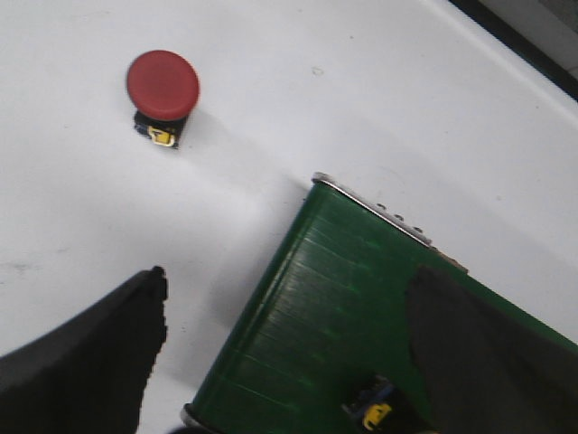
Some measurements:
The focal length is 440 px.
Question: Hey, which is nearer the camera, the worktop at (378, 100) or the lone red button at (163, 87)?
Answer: The lone red button is closer.

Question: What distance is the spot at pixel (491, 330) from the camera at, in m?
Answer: Estimated at 0.084m.

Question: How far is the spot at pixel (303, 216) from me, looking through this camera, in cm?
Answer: The depth is 26.5cm.

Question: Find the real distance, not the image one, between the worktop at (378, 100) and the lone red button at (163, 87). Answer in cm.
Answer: Roughly 18.1cm in a straight line.

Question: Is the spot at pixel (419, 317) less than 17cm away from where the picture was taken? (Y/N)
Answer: Y

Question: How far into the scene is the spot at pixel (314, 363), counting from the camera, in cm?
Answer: About 25.5cm.

